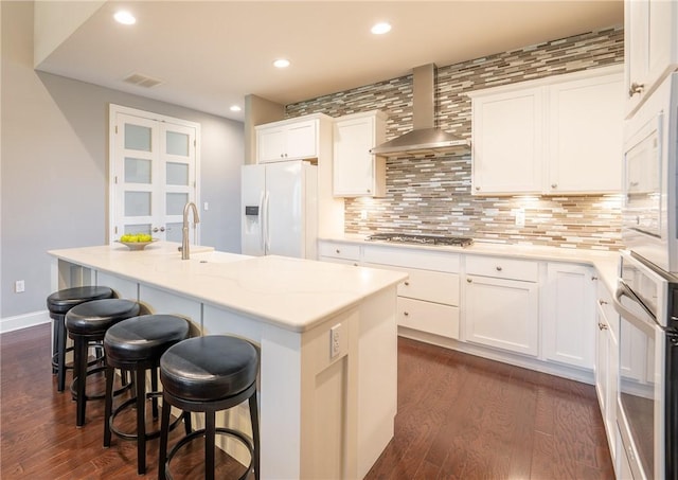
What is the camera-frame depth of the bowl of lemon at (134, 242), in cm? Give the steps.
Edge pixels: (118, 240), (154, 240)
Physical size across the line of sight ~ 27.8 cm
Size in pixels = 154 - 118 = 36 px
Focal length ~ 350 px
Distance from the camera = focal length * physical size / size in pixels = 350 * 27.8 / 36 = 270.3 cm
